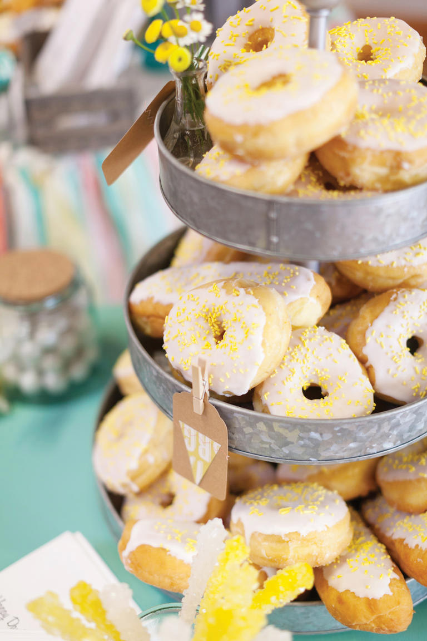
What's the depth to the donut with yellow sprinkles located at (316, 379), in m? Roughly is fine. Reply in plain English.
The donut with yellow sprinkles located at (316, 379) sits 0.63 m from the camera.
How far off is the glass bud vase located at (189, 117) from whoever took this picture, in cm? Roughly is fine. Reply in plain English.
Seen from the camera, the glass bud vase located at (189, 117) lies at a depth of 63 cm.
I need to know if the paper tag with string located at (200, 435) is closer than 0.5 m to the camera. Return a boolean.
false
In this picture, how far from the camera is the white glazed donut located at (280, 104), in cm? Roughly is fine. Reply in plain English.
The camera sees the white glazed donut located at (280, 104) at a depth of 53 cm.
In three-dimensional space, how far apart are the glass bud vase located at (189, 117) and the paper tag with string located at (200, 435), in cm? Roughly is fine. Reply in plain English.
Between the glass bud vase located at (189, 117) and the paper tag with string located at (200, 435), the distance is 21 cm.
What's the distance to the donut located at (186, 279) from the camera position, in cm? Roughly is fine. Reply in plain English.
The depth of the donut located at (186, 279) is 70 cm.
